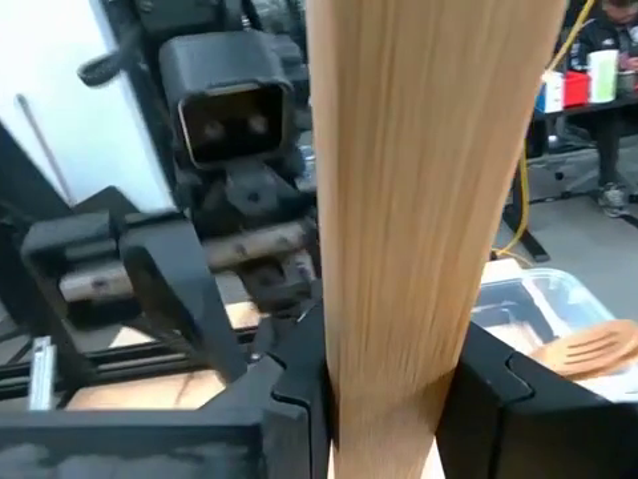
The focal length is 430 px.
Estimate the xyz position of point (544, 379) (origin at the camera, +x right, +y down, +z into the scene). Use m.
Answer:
(0.034, 0.021, 0.062)

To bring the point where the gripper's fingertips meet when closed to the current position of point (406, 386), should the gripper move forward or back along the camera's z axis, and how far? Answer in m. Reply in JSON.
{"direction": "back", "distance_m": 0.037}

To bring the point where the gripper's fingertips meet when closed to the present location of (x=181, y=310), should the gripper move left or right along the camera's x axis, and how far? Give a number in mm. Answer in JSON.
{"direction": "left", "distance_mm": 69}

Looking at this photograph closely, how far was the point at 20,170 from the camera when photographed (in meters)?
3.107

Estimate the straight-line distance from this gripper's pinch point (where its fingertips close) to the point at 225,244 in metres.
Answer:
0.113

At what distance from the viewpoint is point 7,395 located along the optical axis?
74.4 cm

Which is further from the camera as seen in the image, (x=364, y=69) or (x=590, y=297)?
(x=590, y=297)

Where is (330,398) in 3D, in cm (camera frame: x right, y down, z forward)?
(0.2, 2.7, 7.4)

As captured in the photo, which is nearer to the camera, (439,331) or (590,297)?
(439,331)

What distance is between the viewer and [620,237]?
2.428m

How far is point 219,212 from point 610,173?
312.1 centimetres

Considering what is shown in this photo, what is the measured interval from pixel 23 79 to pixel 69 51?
1.310 feet

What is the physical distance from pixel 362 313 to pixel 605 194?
3.268 meters

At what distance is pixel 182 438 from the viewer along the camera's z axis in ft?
0.115

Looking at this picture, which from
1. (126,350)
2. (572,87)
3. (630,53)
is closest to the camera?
(126,350)

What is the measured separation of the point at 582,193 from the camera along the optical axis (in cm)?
299.3

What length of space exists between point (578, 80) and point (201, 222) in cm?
242.1

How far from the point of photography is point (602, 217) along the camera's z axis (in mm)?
2678

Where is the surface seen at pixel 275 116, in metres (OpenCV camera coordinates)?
(-0.019, -0.053, 0.189)

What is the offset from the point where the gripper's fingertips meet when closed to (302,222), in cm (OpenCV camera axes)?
(-2.4, -2.7, 10.4)

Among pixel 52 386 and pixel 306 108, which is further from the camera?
pixel 52 386

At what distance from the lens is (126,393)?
691 mm

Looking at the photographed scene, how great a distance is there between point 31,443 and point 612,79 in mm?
2592

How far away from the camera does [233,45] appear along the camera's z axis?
18.4cm

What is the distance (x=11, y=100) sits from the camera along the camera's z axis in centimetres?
331.2

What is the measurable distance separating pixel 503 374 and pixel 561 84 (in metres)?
2.439

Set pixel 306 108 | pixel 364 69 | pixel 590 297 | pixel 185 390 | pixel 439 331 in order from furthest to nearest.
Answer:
pixel 185 390
pixel 590 297
pixel 306 108
pixel 439 331
pixel 364 69
